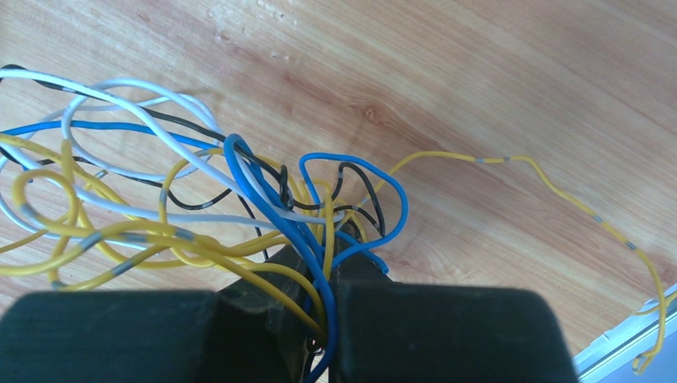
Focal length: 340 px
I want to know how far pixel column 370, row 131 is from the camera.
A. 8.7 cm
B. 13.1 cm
B

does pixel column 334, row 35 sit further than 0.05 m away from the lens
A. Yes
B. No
A

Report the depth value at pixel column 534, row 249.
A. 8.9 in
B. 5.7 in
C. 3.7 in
B

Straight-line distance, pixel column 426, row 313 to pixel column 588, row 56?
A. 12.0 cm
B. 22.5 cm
A

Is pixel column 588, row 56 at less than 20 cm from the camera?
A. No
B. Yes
B

